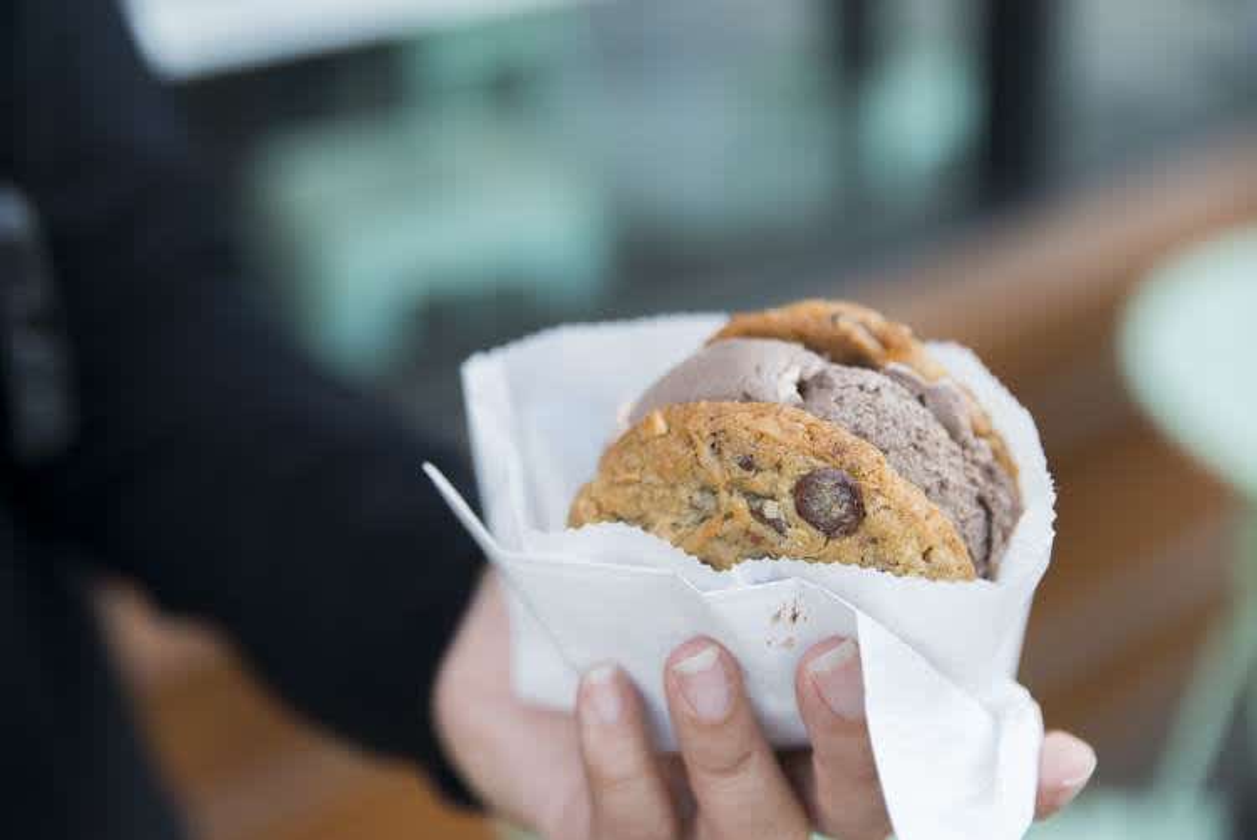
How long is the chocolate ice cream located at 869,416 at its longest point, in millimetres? It's 67 millimetres long.
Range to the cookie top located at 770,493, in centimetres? The depth is 42.6 centimetres.
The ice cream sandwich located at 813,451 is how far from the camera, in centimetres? Around 42.1 centimetres.
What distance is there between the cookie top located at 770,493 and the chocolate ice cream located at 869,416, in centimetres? I get 2.5 centimetres.
